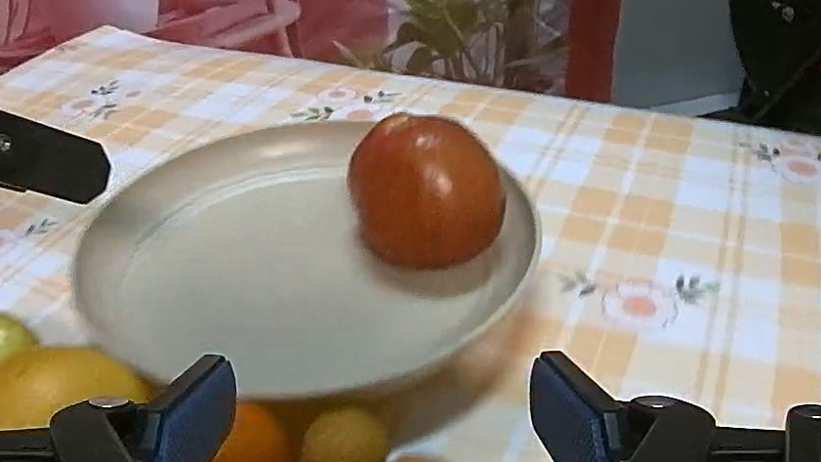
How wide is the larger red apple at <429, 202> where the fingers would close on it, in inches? 2.4 inches
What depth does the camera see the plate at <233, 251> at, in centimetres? 32.7 centimetres
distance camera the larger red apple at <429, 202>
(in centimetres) 28.4 centimetres
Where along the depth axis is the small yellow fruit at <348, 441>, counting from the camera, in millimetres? 207 millimetres
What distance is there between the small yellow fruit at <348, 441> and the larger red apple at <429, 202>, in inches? 4.2 inches
